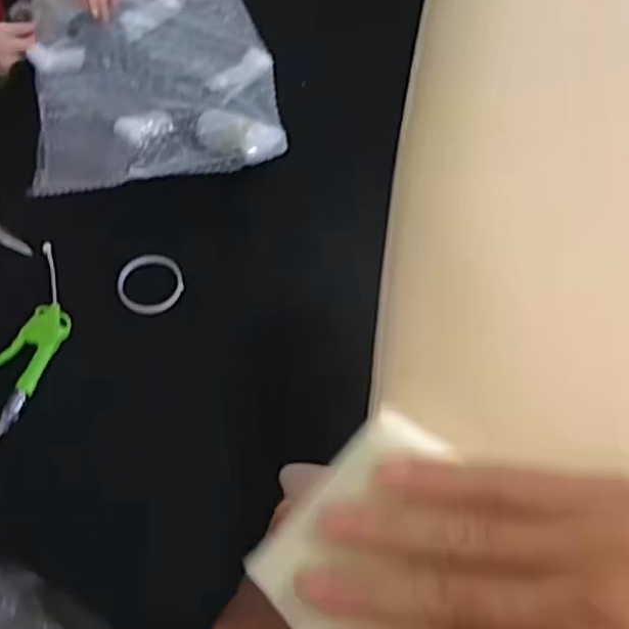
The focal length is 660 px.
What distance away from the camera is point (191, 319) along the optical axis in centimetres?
86.9

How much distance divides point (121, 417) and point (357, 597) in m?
0.607

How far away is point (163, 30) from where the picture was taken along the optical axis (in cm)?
105.3

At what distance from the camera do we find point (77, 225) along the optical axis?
864 millimetres

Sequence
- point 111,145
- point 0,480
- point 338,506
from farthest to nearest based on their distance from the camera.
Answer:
point 111,145, point 0,480, point 338,506

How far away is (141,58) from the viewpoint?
3.348 ft

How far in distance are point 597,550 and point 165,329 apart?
0.685m

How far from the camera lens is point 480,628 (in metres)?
0.223

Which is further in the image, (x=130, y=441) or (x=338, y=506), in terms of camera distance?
(x=130, y=441)

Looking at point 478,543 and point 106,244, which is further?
point 106,244

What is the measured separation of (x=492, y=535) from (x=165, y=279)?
0.681 meters

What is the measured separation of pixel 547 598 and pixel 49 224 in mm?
817

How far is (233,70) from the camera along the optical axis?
41.00 inches

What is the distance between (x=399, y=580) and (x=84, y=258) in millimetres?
709

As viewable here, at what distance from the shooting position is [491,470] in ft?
0.820

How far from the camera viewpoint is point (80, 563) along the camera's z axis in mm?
709

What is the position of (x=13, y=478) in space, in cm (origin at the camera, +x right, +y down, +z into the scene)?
(-34.6, 18.9, 70.3)

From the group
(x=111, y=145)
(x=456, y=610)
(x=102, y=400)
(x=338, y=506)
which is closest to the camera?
(x=456, y=610)

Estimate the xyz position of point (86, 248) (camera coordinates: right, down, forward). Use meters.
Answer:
(-0.306, -0.087, 0.847)

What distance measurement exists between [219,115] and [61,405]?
46.1 centimetres

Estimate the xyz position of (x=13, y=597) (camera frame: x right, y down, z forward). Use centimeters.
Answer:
(-57.1, 54.2, 115.3)

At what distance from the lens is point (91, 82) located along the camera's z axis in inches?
38.59
